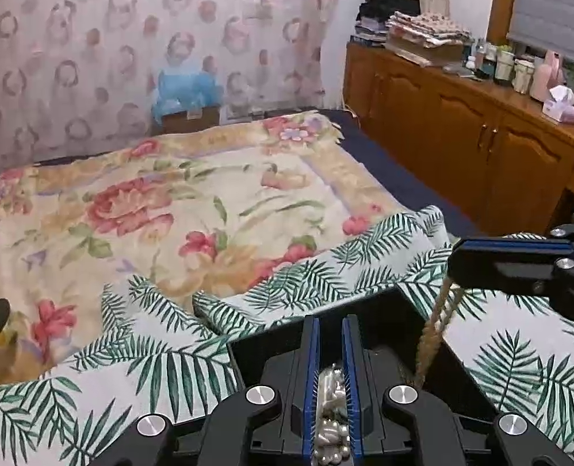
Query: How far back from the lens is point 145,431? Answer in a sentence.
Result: Point 145,431 has a depth from the camera of 6.6 centimeters.
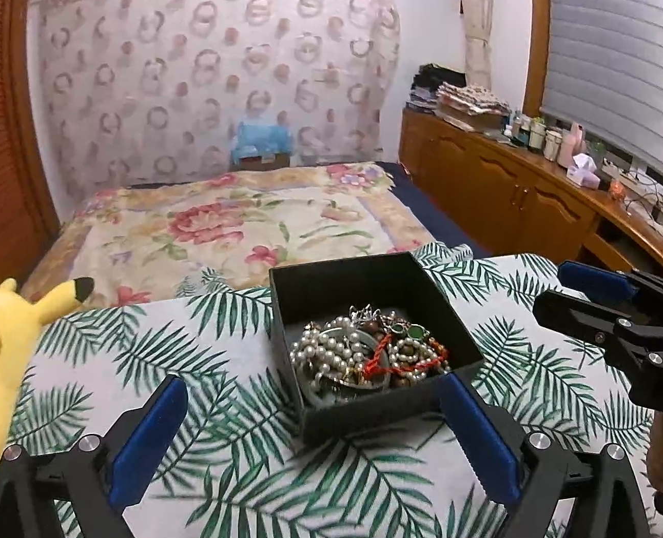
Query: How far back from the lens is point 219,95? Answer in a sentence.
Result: Point 219,95 has a depth from the camera of 161.2 centimeters.
